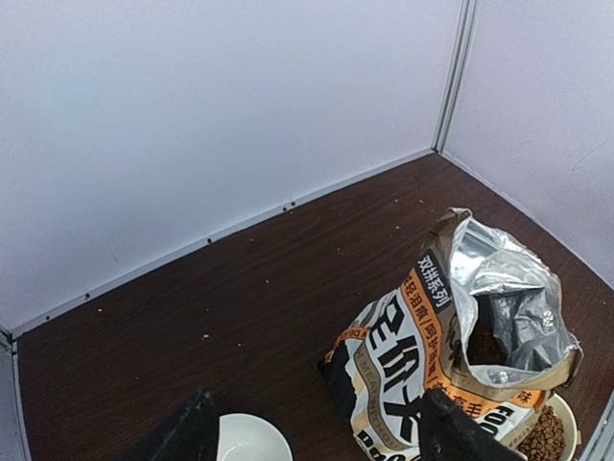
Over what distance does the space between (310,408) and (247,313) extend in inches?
7.05

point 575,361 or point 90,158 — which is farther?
point 90,158

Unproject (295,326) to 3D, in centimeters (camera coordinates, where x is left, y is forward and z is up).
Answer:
(2.9, 48.1, -13.0)

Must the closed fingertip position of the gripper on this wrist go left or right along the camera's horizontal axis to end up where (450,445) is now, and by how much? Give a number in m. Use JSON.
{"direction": "right", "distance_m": 0.035}

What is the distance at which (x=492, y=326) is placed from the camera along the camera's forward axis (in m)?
0.284

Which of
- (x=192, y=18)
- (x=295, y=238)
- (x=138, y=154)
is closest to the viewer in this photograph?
(x=192, y=18)

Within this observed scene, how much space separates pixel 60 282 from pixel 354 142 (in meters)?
0.675

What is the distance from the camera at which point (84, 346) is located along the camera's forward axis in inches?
16.76

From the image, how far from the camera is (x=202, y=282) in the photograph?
532mm

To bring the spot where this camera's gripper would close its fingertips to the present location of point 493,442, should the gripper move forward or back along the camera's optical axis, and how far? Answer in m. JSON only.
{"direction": "back", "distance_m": 0.035}

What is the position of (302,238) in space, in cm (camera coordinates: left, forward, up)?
(2.3, 61.0, 0.4)

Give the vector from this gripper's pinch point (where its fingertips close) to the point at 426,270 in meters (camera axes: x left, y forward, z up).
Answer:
(-0.077, 0.125, 0.032)

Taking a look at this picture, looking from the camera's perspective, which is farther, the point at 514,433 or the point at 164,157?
the point at 164,157

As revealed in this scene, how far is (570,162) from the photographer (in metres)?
0.578

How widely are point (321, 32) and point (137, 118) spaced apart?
0.338 m

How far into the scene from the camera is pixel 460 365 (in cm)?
16.4

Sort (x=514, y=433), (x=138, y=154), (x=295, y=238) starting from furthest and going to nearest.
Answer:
(x=295, y=238)
(x=138, y=154)
(x=514, y=433)

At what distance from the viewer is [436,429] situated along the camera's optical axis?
3.06 inches

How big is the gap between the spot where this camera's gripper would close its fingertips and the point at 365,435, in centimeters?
19.1

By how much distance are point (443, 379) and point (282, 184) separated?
21.37 inches

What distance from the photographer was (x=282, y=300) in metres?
0.513

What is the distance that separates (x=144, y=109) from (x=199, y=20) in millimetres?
151

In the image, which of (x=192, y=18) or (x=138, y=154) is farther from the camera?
(x=138, y=154)

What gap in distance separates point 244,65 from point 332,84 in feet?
0.621

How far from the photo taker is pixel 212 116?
1.564ft

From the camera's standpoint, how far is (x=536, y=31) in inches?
19.69

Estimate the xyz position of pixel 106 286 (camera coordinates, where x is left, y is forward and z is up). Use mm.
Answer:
(396, 521, -87)
